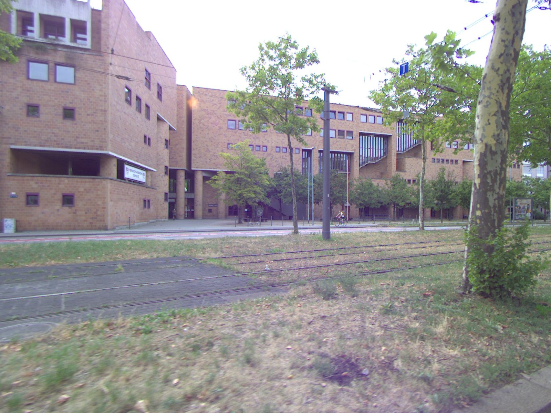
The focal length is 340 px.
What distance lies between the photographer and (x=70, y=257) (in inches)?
384

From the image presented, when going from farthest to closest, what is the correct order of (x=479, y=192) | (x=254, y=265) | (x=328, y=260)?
(x=328, y=260), (x=254, y=265), (x=479, y=192)

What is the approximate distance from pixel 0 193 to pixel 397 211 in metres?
55.3

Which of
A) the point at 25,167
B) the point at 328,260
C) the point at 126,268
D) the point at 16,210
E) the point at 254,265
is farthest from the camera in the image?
the point at 25,167

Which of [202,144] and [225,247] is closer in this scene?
[225,247]

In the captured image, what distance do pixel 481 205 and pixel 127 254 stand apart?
9816 mm

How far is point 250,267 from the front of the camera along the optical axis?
854cm

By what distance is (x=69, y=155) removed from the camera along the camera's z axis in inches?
1228

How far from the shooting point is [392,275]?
6.99 meters

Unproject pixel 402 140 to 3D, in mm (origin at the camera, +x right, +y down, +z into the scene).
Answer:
(25662, -12710, 68529)

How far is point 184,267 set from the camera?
8288 mm

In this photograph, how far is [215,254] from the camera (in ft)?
35.4

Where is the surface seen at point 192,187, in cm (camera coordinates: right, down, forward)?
(-1447, -314, 5933)

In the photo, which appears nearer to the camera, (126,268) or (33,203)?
(126,268)

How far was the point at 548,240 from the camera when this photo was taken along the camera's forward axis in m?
15.8

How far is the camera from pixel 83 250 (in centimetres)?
1069

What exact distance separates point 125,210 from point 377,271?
29156 millimetres

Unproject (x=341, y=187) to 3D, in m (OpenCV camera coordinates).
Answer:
(9.37, -2.59, 48.04)

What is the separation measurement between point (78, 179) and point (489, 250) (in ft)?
96.4

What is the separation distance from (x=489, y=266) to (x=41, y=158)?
3452cm

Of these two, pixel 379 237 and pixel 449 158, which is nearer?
pixel 379 237

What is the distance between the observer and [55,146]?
26626 mm

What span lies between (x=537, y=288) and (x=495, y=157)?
2.09 metres
